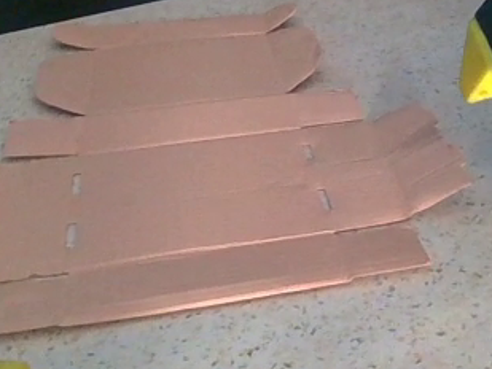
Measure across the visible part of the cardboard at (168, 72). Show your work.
True size ≈ 21.7 cm
Edges: (35, 88), (319, 56)
Size in pixels = √((319 − 35)² + (88 − 56)²) = 286 px
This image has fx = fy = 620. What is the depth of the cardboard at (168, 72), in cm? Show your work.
Distance = focal length × true size ÷ size in pixels = 620 × 21.7 ÷ 286 = 47.0 cm
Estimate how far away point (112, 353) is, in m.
0.288
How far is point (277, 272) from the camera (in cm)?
32.9
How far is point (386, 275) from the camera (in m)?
0.330
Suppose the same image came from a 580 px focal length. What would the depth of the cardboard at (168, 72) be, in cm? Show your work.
Distance = focal length × true size ÷ size in pixels = 580 × 21.7 ÷ 286 = 44.0 cm
